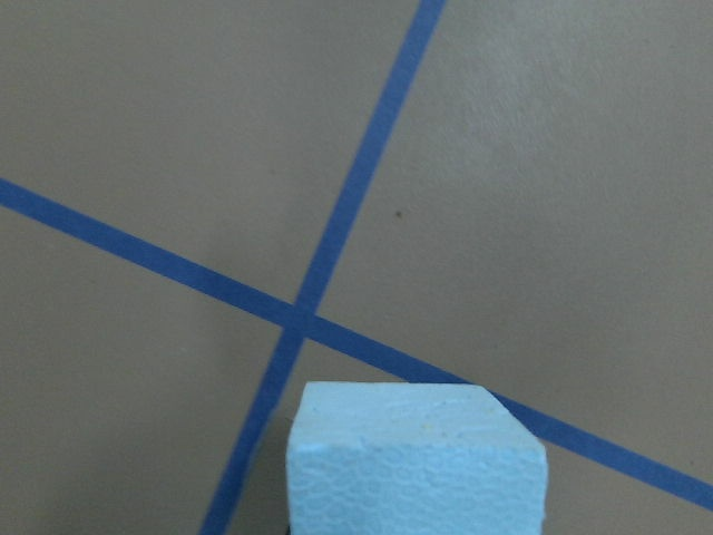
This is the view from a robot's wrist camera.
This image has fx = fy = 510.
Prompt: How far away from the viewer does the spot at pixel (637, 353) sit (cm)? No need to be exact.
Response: 21

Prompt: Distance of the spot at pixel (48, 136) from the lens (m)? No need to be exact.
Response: 0.21

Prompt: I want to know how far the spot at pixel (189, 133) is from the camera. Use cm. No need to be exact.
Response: 21

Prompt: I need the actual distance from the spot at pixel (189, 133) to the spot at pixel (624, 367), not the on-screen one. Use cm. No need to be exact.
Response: 20

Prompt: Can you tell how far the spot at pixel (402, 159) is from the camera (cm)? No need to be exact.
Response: 21

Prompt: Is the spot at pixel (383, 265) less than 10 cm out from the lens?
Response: nope

